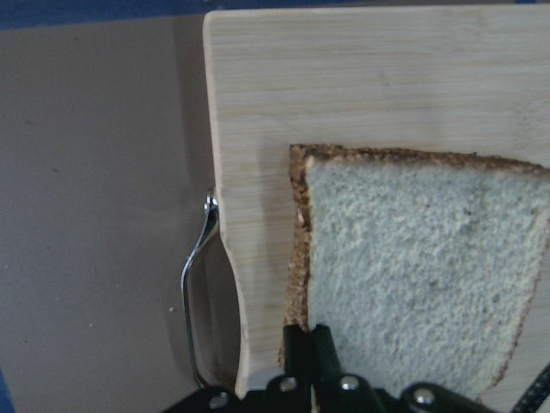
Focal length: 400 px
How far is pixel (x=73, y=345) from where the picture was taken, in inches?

About 6.7 in.

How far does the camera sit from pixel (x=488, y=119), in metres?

The camera is 0.155 m from pixel (x=488, y=119).

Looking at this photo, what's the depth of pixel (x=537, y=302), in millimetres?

I'd estimate 181 mm.

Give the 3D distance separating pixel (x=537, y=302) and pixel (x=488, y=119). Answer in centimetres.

About 9.0 cm.

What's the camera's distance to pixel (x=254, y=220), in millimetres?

Its depth is about 150 mm.

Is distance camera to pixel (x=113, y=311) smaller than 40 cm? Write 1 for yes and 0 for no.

1

